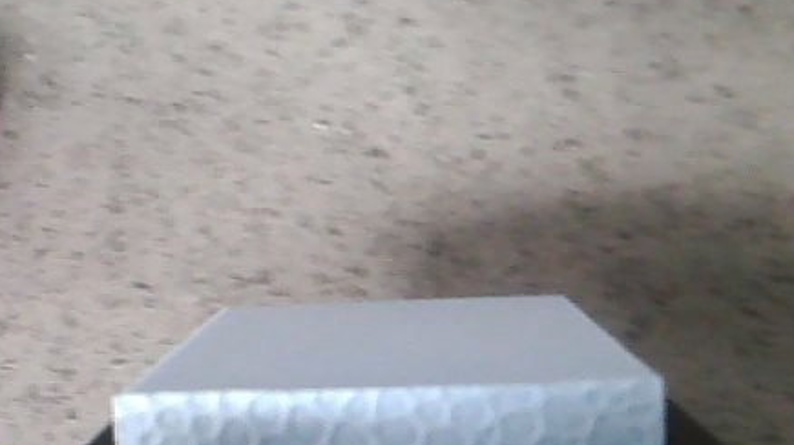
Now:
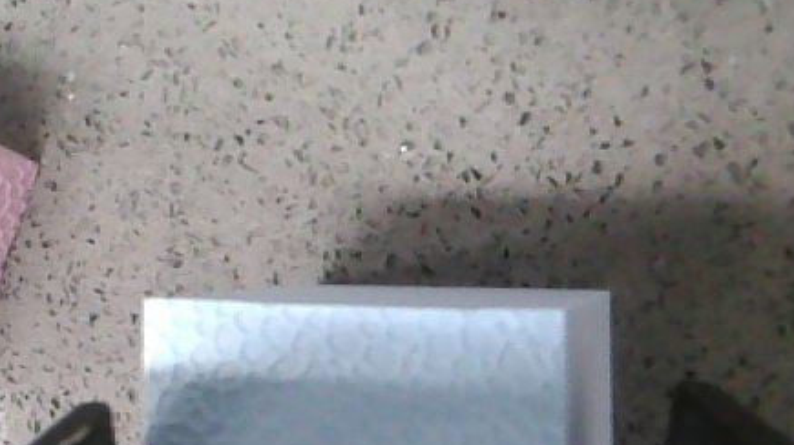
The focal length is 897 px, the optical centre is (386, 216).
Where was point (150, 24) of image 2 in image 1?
[105, 0]
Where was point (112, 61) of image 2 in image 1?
[69, 28]
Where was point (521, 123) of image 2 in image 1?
[418, 112]
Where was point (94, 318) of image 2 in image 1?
[40, 253]
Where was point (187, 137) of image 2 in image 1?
[132, 101]
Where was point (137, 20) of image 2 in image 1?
out of view
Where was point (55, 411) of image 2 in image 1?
[0, 331]
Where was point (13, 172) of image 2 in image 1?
out of view
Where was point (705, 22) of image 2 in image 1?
[566, 42]
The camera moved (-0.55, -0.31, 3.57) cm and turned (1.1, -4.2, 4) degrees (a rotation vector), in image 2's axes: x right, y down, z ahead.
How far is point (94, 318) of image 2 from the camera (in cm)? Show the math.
Same point in image 1: (40, 253)
Lens distortion: small
Corrected for the turn = (40, 253) rotated by (-1.1, 4.2, -4) degrees = (117, 290)
Shift in y = 290 - 318 = -28 px
Pixels from centre = 290 - 216 = 74 px
Depth = (focal length * move down - pixels from centre * move ahead) / shift = (897 * (-0.31) - 74 * 3.57) / (-28) = (-278.07 - 264.18) / (-28) = -542.25 / (-28) = 19.4 cm
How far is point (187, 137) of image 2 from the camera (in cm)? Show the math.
Same point in image 1: (132, 101)
Lens distortion: small
Corrected for the turn = (132, 101) rotated by (-1.1, 4.2, -4) degrees = (195, 136)
Shift in x = 195 - 187 = 8 px, too small to triangulate
Depth by eye ≈ 19.7 cm
